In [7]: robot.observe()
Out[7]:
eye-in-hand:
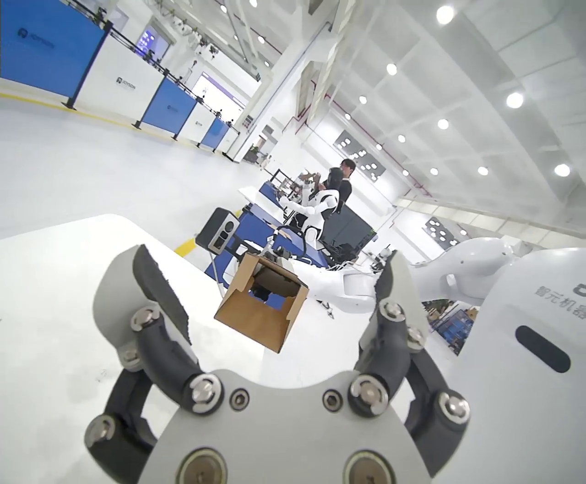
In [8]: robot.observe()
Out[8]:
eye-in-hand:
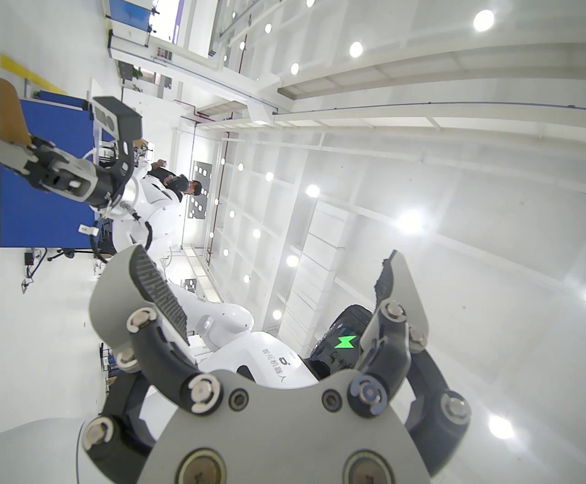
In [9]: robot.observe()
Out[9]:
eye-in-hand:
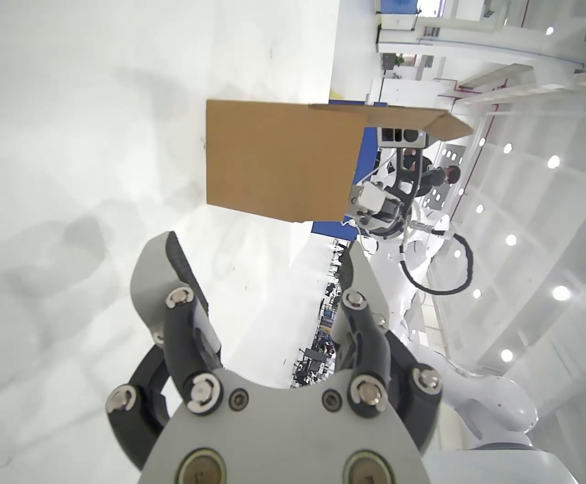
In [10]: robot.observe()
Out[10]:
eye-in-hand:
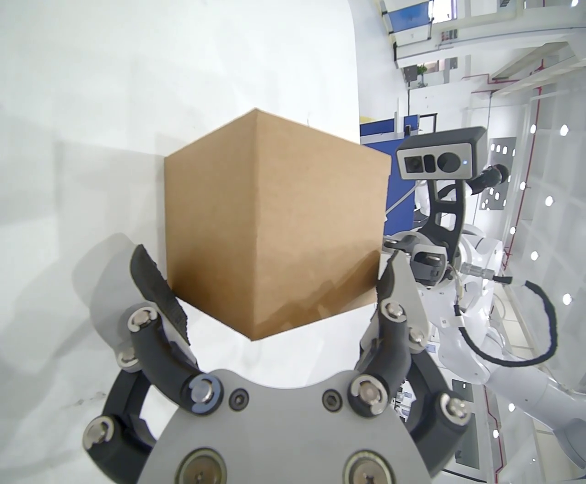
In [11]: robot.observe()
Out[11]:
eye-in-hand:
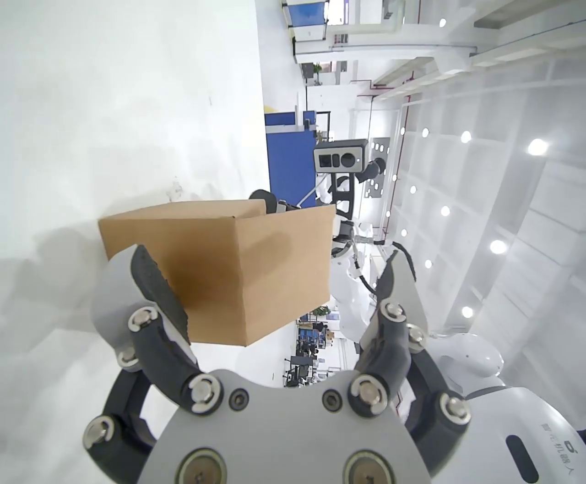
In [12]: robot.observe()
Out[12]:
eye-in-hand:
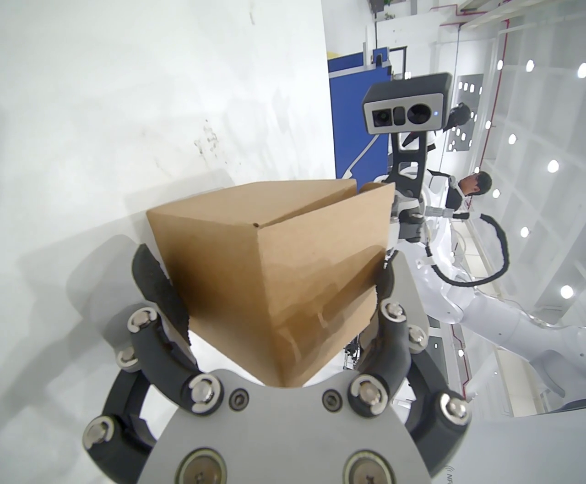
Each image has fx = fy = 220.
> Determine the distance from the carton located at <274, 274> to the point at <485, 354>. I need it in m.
7.14
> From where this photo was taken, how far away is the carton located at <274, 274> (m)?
0.08
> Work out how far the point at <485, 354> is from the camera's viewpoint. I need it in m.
4.81
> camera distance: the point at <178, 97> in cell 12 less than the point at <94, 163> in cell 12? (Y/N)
N
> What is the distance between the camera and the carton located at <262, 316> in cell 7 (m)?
0.24
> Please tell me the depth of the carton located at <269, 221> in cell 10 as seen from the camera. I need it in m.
0.08
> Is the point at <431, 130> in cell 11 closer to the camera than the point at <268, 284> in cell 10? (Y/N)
N
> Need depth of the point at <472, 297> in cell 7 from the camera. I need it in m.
0.44
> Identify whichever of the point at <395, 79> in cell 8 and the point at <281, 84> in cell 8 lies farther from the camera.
point at <281, 84> in cell 8
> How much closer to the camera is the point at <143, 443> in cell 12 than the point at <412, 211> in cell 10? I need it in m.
0.96
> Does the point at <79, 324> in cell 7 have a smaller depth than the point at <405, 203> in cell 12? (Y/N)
N
